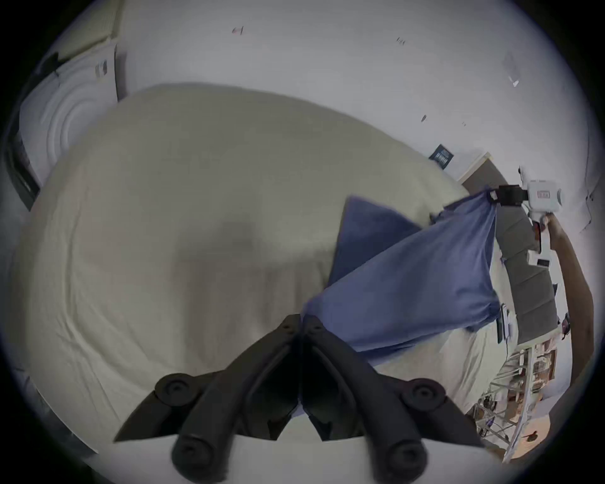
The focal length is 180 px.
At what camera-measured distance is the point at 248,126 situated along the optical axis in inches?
14.88

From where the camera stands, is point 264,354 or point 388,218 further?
point 388,218

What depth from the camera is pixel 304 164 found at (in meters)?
0.35

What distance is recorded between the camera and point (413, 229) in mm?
340

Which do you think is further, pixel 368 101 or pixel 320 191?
pixel 368 101

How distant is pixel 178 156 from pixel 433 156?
127.5 centimetres

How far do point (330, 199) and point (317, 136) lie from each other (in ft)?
0.83

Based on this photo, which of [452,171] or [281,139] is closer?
[281,139]

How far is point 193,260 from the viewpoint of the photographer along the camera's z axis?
0.664 feet

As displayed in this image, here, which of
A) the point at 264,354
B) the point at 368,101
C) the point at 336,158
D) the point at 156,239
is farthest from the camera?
the point at 368,101

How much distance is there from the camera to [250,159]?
31.6 cm

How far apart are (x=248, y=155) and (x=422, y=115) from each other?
94.5 centimetres

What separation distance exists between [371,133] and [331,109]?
0.22 m

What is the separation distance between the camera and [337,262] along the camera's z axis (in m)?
0.26

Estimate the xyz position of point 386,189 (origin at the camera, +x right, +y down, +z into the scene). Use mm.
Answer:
(213, -136, 414)

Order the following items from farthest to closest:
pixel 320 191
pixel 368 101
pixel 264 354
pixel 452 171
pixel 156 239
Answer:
1. pixel 452 171
2. pixel 368 101
3. pixel 320 191
4. pixel 156 239
5. pixel 264 354

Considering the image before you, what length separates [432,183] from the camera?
0.60 meters

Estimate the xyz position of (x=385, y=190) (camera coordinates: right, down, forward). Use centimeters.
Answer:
(21.0, -13.4, 41.0)

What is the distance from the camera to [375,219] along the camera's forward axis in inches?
12.81

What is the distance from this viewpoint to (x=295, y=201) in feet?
0.97

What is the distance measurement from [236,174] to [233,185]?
29 millimetres

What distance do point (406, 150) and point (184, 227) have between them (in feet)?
3.10

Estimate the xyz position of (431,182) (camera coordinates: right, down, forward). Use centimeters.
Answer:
(53.6, -25.0, 59.6)
